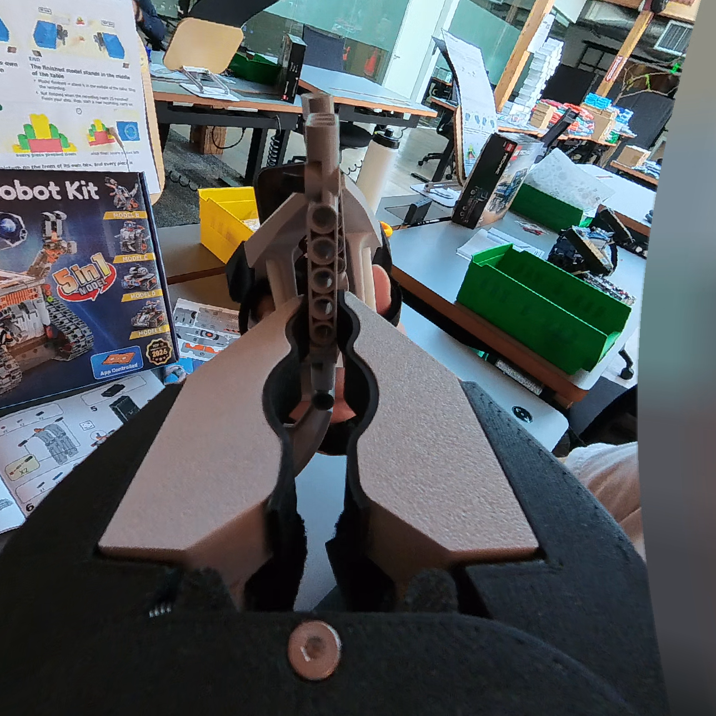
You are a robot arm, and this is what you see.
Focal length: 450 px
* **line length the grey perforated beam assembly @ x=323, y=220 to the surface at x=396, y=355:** 0.04 metres
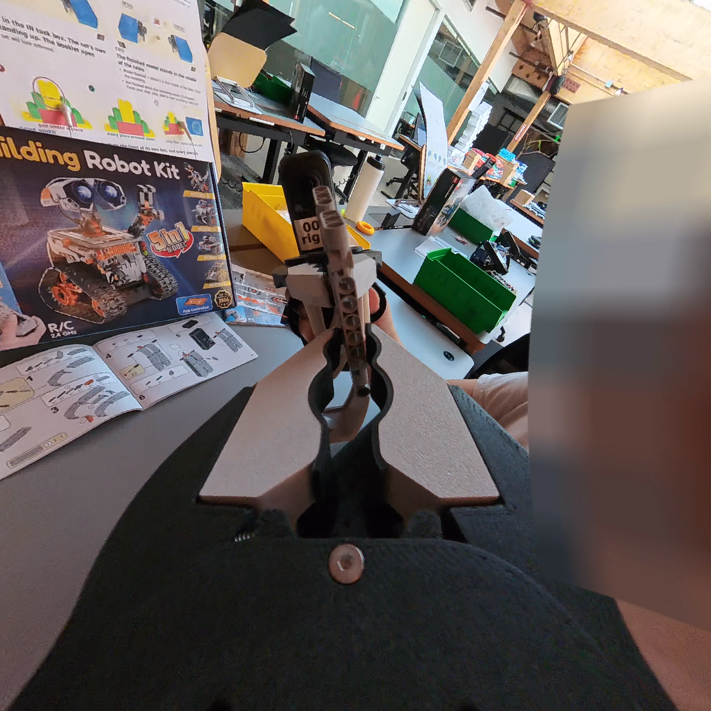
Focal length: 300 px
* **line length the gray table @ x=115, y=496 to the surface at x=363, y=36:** 6.64 metres
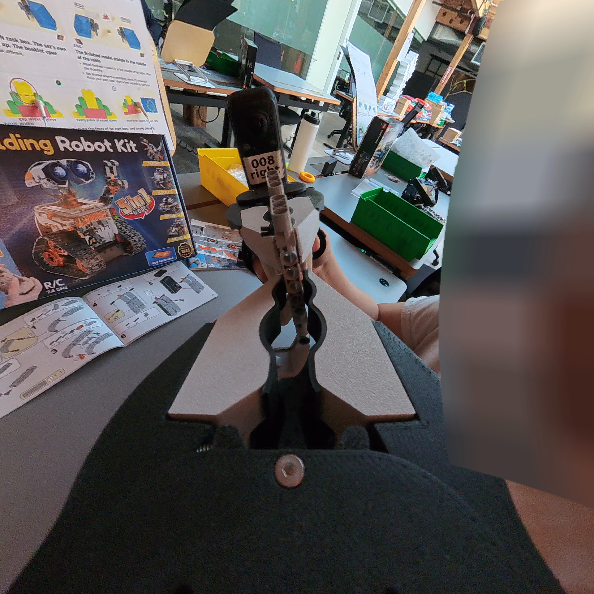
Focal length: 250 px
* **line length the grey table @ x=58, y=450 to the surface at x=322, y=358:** 0.39 metres
